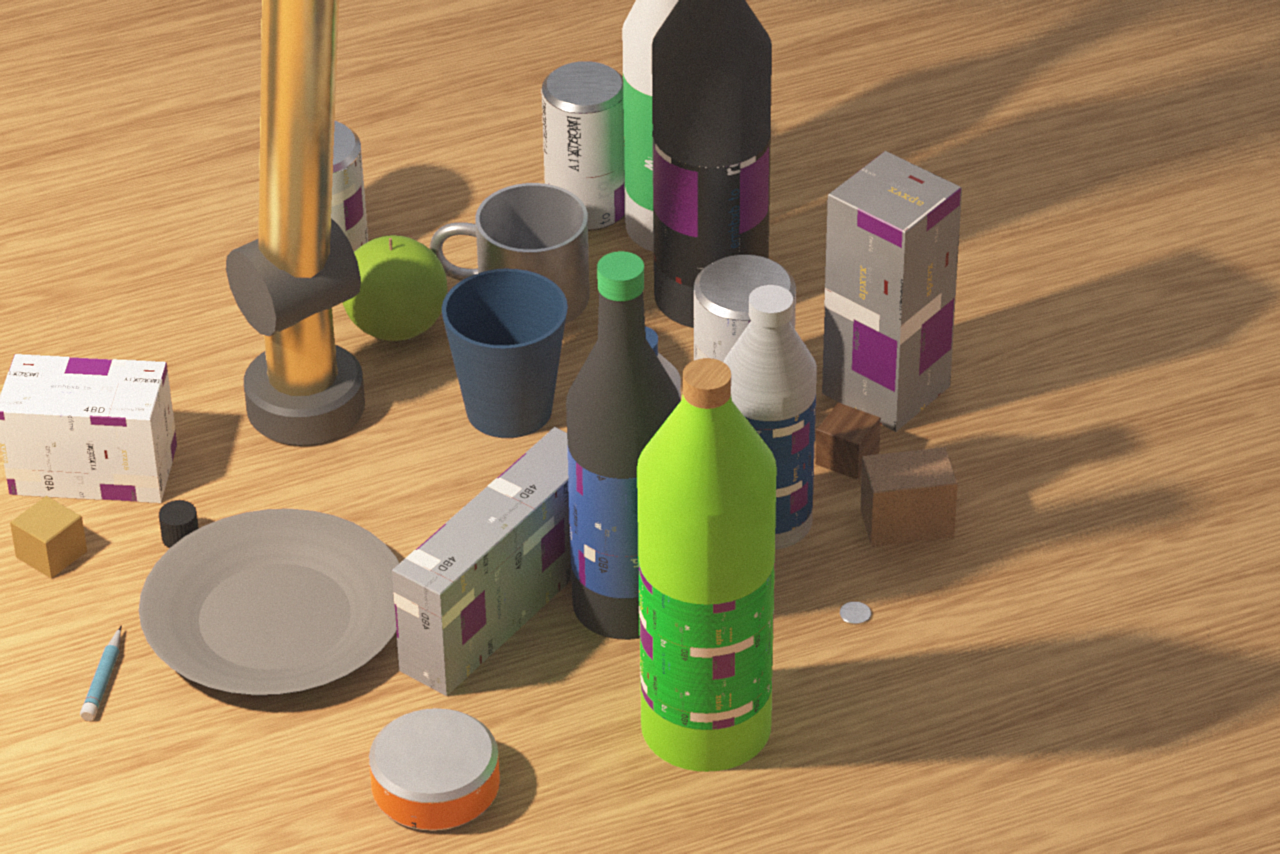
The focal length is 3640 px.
Question: From the camera, how far is the bottle located at (779, 404)?
a. 8.2 ft
b. 15.5 ft
Answer: a

Question: I'd like the distance from the camera to the spot at pixel (1089, 294).
a. 9.2 ft
b. 5.3 ft
Answer: a

Question: How far from the bottle located at (779, 404) is the can located at (586, 138)?
a. 1.3 ft
b. 0.3 ft
c. 0.5 ft
d. 0.8 ft
Answer: a

Question: I need the actual distance from the spot at pixel (406, 628) to the box located at (890, 289), not the on-screen one.
a. 4.1 ft
b. 7.0 ft
c. 1.4 ft
d. 2.4 ft
Answer: c

Question: What is the depth value of the box located at (890, 289)?
a. 5.7 ft
b. 8.5 ft
Answer: b

